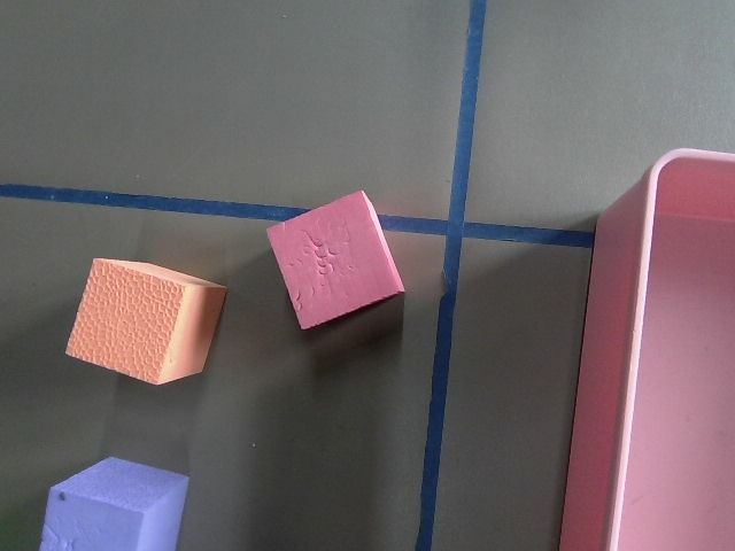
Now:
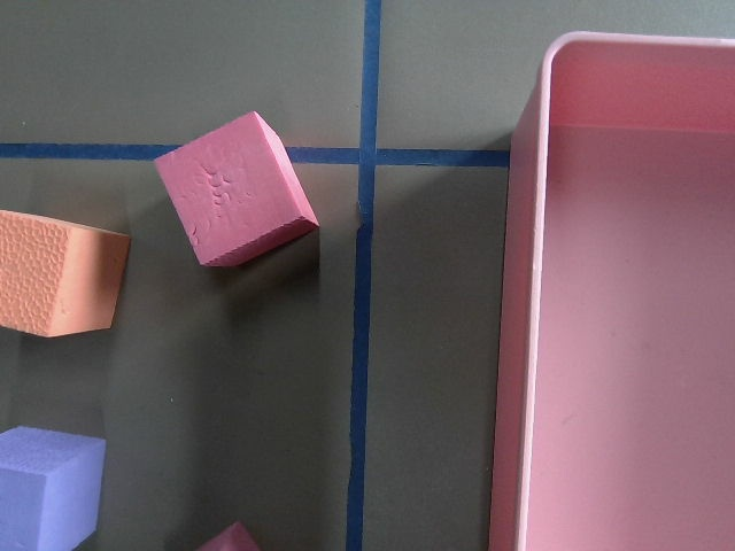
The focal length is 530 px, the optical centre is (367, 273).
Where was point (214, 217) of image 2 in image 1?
[317, 286]
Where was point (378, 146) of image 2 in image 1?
[466, 219]
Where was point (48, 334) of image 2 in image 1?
[157, 382]
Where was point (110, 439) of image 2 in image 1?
[193, 476]
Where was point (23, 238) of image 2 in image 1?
[142, 292]
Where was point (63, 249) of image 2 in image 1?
[177, 305]
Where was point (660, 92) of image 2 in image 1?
out of view
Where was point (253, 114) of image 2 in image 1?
[360, 193]
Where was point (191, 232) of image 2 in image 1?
[295, 298]
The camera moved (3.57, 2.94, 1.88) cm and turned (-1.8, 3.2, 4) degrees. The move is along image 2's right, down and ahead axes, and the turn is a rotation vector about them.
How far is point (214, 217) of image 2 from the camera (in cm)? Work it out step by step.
Match in image 1: (317, 286)
Lens distortion: small
Without the rotation = (317, 286) rotated by (1.8, -3.2, -4) degrees = (287, 274)
Shift in x = 287 - 214 = 73 px
Pixels from centre = 287 - 367 = -80 px
Depth = (focal length * move right - pixels from centre * move ahead) / shift = (530 * 3.57 - (-80) * 1.88) / 73 = (1892.1 - (-150.4)) / 73 = 2042.5 / 73 = 28.0 cm
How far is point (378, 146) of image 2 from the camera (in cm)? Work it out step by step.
Match in image 1: (466, 219)
Lens distortion: small
Without the rotation = (466, 219) rotated by (1.8, -3.2, -4) degrees = (431, 197)
Shift in x = 431 - 378 = 53 px
Pixels from centre = 431 - 367 = 64 px
Depth = (focal length * move right - pixels from centre * move ahead) / shift = (530 * 3.57 - 64 * 1.88) / 53 = (1892.1 - 120.32) / 53 = 1771.78 / 53 = 33.4 cm
